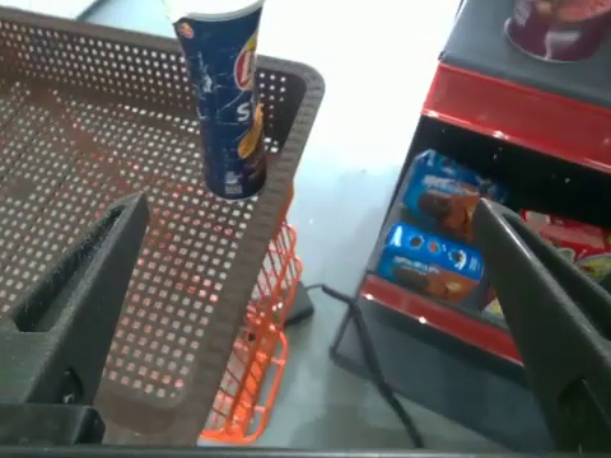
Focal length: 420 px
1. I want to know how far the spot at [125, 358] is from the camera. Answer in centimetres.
33.7 centimetres.
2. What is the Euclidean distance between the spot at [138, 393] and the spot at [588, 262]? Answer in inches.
29.1 inches.
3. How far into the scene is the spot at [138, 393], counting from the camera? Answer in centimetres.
32.5 centimetres.
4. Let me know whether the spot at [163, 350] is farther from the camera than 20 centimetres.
Yes.
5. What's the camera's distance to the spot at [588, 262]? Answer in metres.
0.733 metres.
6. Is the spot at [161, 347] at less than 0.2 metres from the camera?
No.
